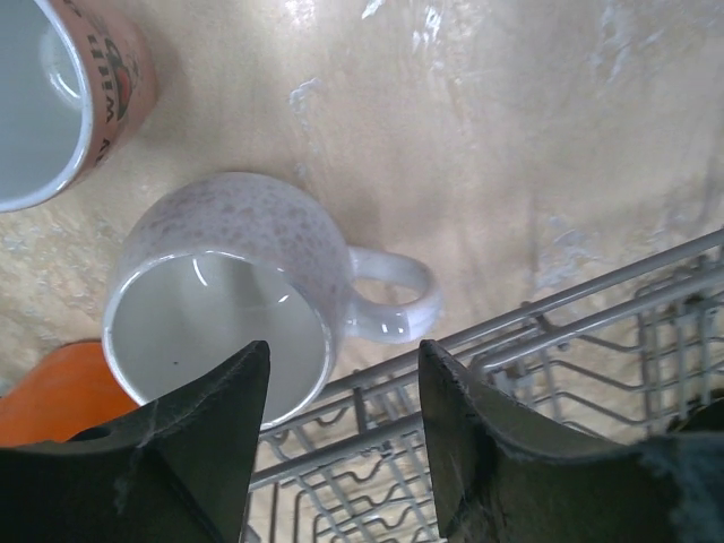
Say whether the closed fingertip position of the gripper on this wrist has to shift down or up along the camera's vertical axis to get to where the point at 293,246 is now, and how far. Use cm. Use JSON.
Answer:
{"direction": "up", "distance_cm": 3.5}

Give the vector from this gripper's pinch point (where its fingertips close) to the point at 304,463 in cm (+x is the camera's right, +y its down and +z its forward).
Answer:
(-1.4, 4.3, 1.0)

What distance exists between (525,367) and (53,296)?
27.1cm

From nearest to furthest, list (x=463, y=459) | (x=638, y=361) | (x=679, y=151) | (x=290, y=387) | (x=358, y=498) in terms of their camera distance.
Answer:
(x=463, y=459) < (x=290, y=387) < (x=679, y=151) < (x=638, y=361) < (x=358, y=498)

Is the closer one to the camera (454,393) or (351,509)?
(454,393)

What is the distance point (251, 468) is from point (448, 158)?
6.35 inches

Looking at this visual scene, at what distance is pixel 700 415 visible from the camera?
298 mm

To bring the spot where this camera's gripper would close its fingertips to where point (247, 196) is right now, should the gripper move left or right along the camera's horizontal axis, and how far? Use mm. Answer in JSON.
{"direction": "left", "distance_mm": 35}

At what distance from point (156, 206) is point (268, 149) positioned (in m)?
0.064

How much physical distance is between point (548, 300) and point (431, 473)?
0.314 feet

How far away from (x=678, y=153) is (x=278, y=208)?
0.207 m

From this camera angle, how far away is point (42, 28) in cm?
17.0

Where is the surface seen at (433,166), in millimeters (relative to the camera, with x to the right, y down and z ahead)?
(32, -53, 216)

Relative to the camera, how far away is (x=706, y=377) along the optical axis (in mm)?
295

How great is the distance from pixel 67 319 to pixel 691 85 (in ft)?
1.114

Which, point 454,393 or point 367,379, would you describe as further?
point 367,379

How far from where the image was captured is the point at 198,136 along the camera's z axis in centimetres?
19.9

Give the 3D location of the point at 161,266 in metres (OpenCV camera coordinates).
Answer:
(-0.065, -0.003, 0.137)

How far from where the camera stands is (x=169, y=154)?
20.2cm

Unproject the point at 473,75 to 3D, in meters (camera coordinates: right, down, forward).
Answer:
(0.048, -0.091, 0.199)

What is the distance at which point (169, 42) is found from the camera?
18.2 cm

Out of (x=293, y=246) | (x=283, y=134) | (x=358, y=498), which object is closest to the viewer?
(x=293, y=246)

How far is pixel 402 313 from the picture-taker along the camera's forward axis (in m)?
0.165

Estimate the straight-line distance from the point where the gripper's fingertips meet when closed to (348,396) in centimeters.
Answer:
13.2

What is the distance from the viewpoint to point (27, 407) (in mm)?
187

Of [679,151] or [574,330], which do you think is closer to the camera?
[574,330]

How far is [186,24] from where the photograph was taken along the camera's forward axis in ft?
0.590
